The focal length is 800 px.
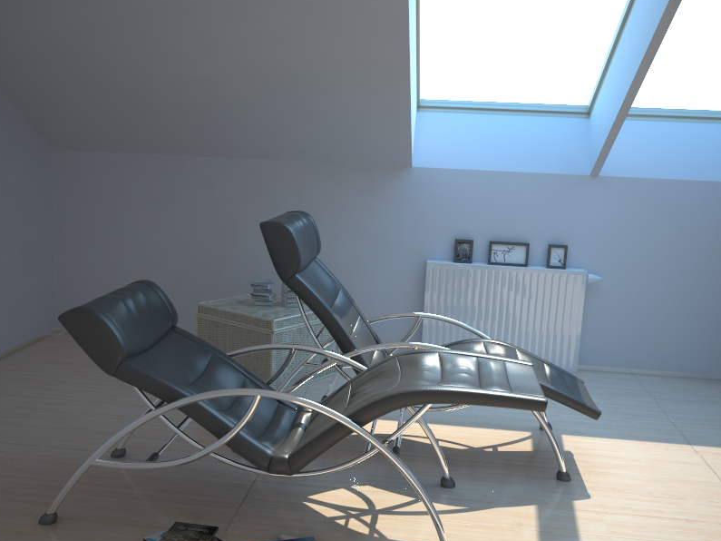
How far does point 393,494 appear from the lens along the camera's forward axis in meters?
3.87

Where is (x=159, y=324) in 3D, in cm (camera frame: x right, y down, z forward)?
(-95, 26, 379)

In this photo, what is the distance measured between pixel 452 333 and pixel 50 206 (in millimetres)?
3375

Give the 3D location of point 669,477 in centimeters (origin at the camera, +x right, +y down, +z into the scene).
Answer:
(164, 109, 425)

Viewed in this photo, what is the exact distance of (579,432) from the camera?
487 cm

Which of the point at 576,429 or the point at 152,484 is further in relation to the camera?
the point at 576,429

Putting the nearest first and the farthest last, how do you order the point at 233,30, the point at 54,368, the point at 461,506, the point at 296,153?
the point at 461,506, the point at 233,30, the point at 54,368, the point at 296,153

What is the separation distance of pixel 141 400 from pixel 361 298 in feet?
6.63

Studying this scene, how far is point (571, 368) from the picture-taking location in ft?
20.2

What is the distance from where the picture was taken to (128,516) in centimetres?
350

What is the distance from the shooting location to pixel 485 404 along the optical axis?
319 cm

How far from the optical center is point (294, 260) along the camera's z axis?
4.16 m

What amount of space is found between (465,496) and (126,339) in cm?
178

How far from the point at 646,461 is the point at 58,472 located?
3.13 metres

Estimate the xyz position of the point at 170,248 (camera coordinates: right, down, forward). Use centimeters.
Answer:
(-153, -18, 648)

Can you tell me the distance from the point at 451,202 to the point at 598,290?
1307 mm

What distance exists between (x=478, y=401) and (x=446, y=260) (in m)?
3.14

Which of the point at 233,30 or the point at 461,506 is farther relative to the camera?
the point at 233,30

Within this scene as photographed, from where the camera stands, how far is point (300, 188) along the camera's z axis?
20.7 ft

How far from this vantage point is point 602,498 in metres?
3.94

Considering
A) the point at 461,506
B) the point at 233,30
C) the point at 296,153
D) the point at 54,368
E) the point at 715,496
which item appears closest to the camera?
the point at 461,506

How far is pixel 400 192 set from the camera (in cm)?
623

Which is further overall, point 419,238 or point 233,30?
point 419,238
